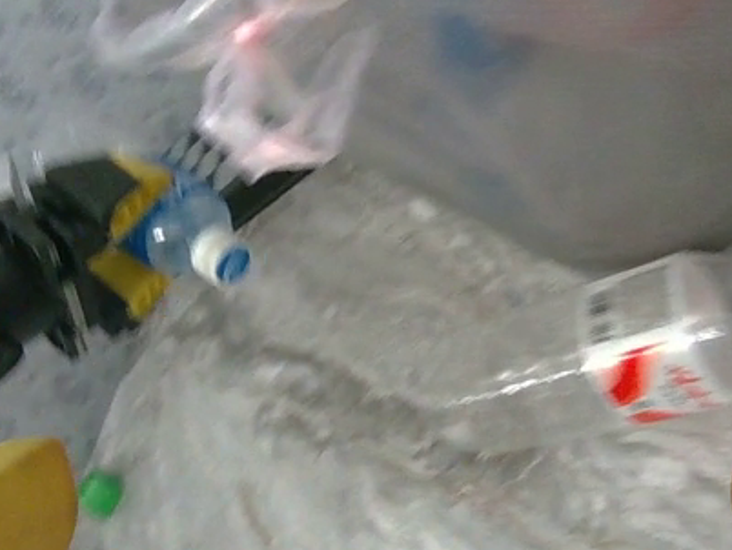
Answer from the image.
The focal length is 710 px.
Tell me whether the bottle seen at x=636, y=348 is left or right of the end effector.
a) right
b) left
a)
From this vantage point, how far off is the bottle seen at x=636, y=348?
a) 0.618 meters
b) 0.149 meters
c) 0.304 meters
c)
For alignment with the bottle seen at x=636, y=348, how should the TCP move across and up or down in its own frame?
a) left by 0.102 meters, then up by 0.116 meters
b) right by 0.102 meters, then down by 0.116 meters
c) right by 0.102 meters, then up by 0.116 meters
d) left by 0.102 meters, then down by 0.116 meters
b)
